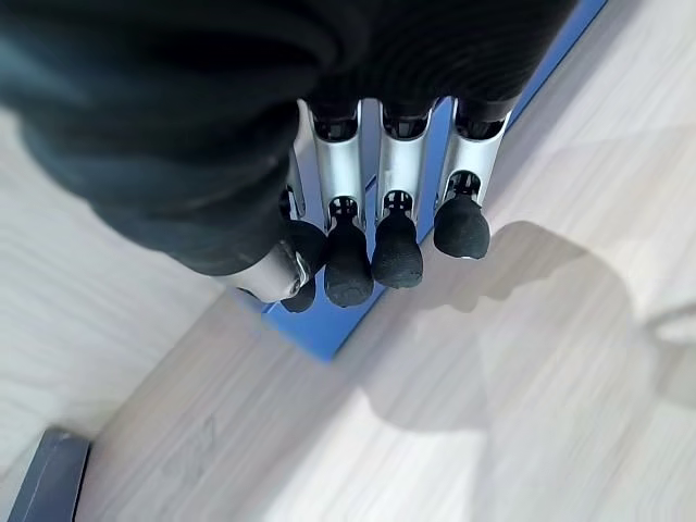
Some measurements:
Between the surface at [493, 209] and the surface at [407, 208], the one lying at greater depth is the surface at [493, 209].
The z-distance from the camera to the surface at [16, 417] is 296 mm.
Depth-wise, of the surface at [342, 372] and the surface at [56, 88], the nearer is the surface at [56, 88].
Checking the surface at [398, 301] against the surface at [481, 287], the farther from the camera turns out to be the surface at [398, 301].
